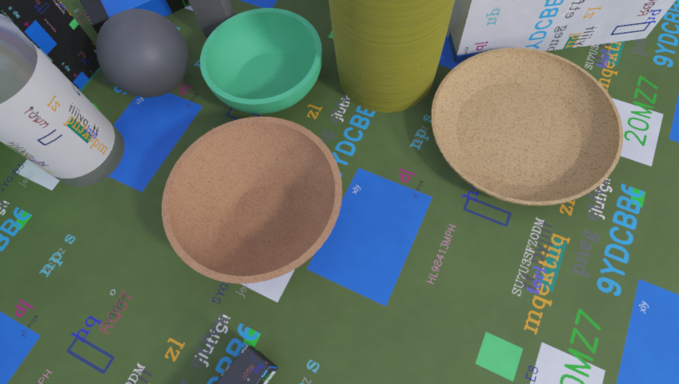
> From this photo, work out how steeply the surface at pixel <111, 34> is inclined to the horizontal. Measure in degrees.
22°
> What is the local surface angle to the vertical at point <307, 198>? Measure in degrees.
49°
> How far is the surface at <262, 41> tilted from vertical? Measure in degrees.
43°
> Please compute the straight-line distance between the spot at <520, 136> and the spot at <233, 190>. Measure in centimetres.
22.0 centimeters
